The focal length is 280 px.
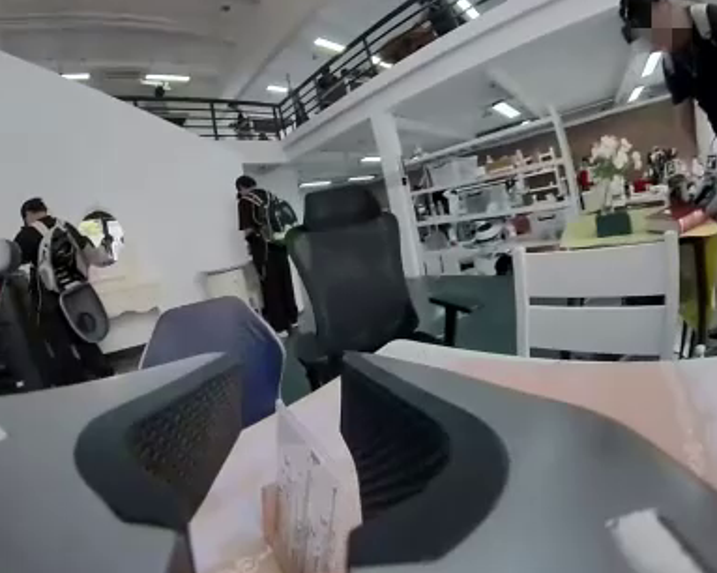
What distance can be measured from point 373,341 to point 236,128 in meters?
5.149

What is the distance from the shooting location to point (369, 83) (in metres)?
3.205

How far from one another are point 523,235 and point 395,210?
1666 mm

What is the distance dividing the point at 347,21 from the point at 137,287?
6908 millimetres

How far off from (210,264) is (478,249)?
3122 mm

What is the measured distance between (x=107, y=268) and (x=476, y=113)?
6239mm

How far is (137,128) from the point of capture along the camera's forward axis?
206.1 cm

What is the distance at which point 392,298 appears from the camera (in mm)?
1272

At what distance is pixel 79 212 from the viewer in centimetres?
175.0

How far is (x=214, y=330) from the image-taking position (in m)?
0.847

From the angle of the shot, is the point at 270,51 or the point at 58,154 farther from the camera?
the point at 270,51

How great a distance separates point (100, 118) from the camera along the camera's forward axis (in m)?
1.733

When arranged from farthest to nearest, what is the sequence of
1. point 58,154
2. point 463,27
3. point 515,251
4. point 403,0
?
point 403,0
point 463,27
point 58,154
point 515,251

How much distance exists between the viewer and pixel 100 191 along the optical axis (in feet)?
6.135

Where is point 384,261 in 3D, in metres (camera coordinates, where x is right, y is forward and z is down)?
(0.117, 1.266, -0.109)

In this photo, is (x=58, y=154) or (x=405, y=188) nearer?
(x=58, y=154)

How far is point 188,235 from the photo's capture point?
2.596m

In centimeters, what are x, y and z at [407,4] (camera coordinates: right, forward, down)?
(87.4, 262.9, -360.5)

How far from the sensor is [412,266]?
13.116ft

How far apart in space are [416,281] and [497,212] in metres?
1.390

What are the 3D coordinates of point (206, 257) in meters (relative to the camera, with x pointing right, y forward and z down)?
(-1.627, 2.760, -0.264)

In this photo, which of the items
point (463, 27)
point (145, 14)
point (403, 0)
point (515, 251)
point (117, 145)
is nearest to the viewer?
point (515, 251)
